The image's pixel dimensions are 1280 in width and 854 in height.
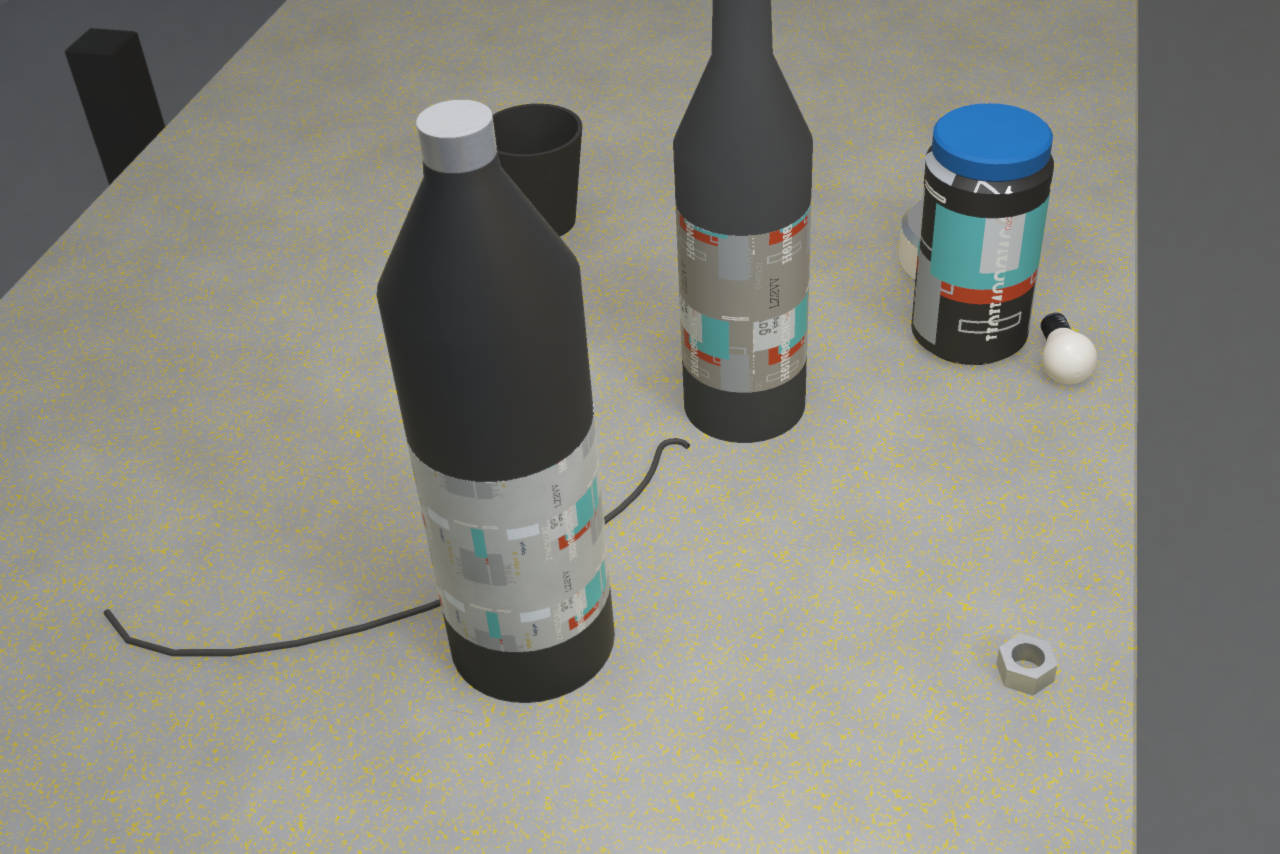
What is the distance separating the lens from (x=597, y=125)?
3.915 ft

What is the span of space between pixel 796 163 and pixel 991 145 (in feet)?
0.46

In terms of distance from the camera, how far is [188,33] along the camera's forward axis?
3496mm

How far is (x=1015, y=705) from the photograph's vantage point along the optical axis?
73.6cm

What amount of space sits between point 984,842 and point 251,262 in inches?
26.23

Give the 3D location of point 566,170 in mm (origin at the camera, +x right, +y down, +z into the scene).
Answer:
(-52, -180, 1035)

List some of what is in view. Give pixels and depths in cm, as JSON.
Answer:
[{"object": "nut", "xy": [1029, 653], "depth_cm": 75.3}, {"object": "jar", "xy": [981, 232], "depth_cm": 86.7}]

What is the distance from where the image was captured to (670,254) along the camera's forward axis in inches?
41.33

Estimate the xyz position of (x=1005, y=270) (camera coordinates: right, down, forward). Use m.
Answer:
(0.219, -0.094, 0.884)

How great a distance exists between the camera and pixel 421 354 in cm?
61.2

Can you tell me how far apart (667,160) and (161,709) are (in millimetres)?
587

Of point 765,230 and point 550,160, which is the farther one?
point 550,160

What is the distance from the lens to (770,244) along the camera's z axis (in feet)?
2.63

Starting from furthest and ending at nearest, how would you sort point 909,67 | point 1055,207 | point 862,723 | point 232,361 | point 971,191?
point 909,67 > point 1055,207 > point 232,361 > point 971,191 > point 862,723

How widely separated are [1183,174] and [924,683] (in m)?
2.33

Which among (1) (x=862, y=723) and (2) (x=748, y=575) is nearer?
(1) (x=862, y=723)

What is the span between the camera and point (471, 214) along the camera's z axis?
0.59 m

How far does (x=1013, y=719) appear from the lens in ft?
2.39
